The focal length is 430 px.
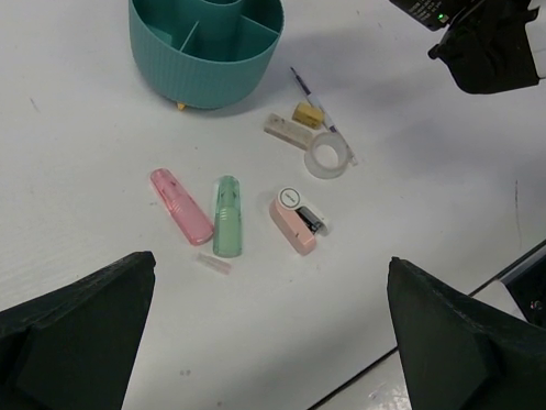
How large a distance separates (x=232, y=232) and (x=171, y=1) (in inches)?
9.17

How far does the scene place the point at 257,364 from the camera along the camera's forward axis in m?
0.393

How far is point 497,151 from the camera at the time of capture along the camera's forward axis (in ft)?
1.927

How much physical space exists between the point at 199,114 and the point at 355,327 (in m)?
0.279

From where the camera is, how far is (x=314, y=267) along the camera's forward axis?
0.446m

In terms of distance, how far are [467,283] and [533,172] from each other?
8.68 inches

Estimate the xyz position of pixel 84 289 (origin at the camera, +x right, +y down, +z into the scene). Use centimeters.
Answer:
(-4.6, 2.1, 10.6)

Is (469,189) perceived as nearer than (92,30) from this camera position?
No

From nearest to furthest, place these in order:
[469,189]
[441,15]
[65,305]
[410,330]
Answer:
[65,305] < [410,330] < [441,15] < [469,189]

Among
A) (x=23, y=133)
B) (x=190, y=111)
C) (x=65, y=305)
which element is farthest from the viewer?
(x=190, y=111)

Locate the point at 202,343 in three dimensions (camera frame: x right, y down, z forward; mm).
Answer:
(-63, 125, 387)

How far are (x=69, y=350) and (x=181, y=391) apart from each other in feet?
0.997

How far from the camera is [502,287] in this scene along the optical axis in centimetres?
49.7

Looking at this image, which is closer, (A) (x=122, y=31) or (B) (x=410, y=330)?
(B) (x=410, y=330)

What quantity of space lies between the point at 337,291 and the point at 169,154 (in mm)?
224

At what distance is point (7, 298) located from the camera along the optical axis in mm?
358

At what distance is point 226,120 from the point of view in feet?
1.582

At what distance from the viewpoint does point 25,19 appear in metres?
0.460

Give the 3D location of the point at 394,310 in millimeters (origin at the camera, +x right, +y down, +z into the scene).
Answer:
(39, 34, 136)

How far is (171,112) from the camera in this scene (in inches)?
18.37

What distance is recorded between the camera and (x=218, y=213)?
429 millimetres

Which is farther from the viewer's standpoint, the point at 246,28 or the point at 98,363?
the point at 246,28

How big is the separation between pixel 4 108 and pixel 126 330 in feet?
1.255
